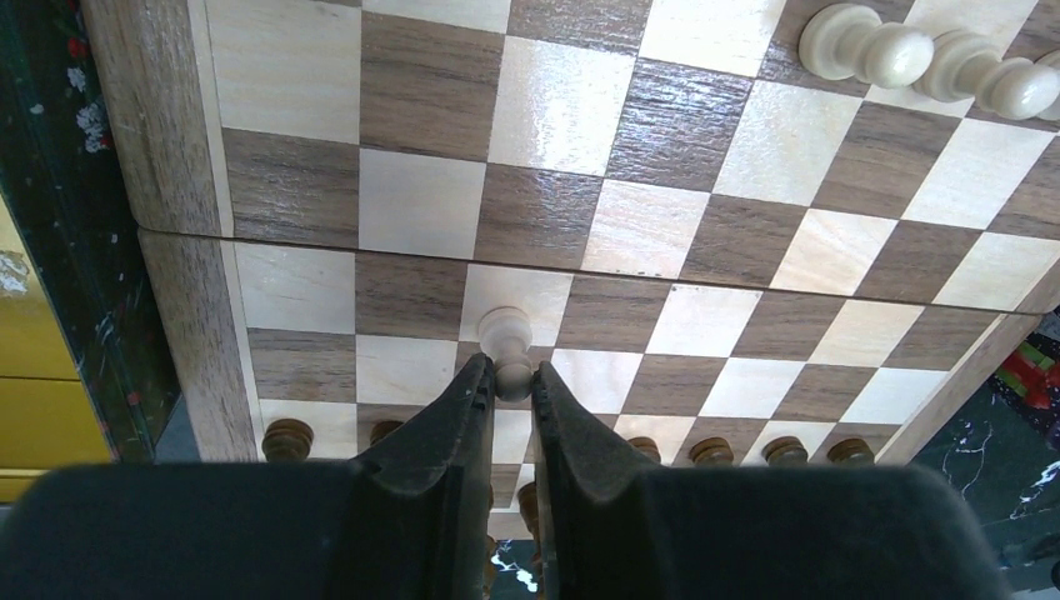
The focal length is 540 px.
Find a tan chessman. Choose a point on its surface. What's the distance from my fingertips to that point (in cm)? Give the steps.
Where the fingertips would meet: at (511, 369), depth ≈ 14.9 cm
Tan chessman: at (289, 434), depth ≈ 17.6 cm
Ahead = object depth − fingertip depth = 17.6 − 14.9 = 2.7 cm
Right of the fingertips ≈ -7.3 cm
Down from the fingertips ≈ 2.4 cm
Distance = √(ahead² + right² + down²) = √(2.7² + (-7.3)² + 2.4²) = 8.1 cm
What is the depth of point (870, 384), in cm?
20.0
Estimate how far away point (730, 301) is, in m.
0.169
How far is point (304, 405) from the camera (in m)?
0.177
